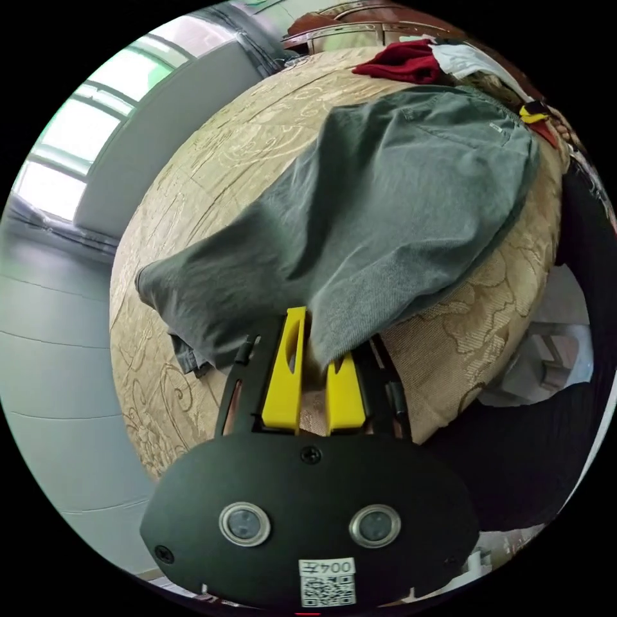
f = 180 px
point (210, 446) range from camera ... 46 millimetres
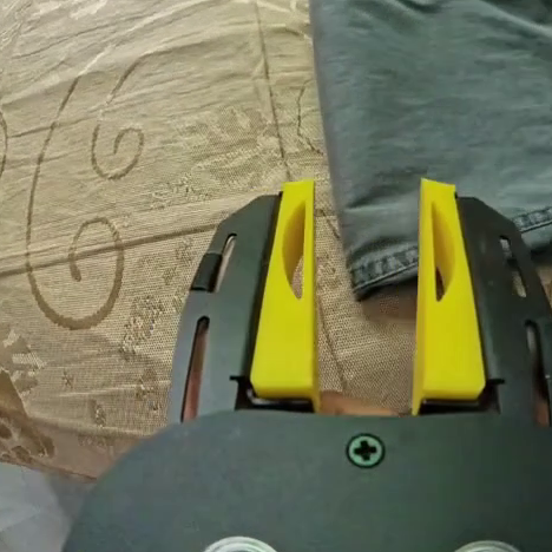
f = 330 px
point (143, 308) range from camera ... 230 millimetres
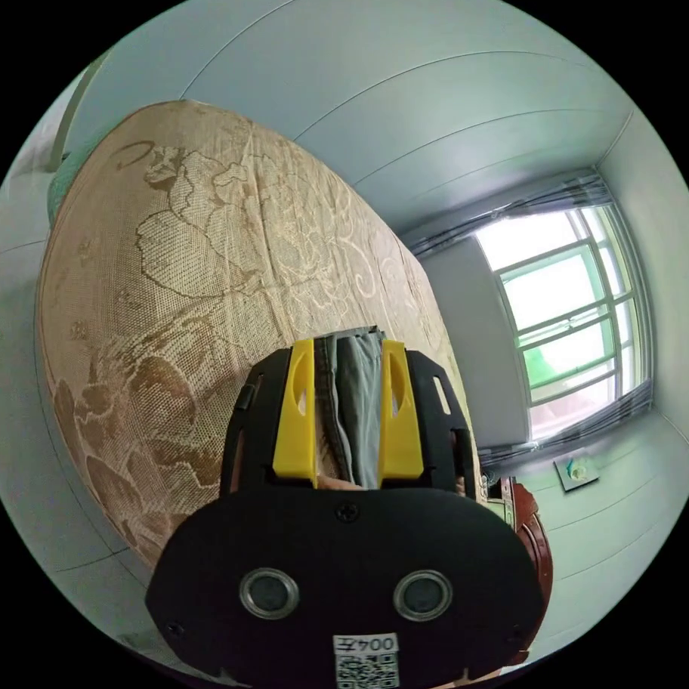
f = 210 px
point (200, 207) range from camera ... 142 millimetres
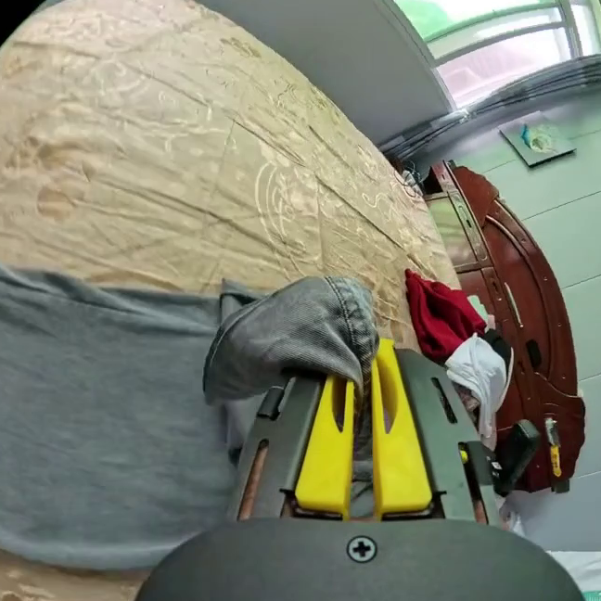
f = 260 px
point (185, 139) range from camera ... 426 millimetres
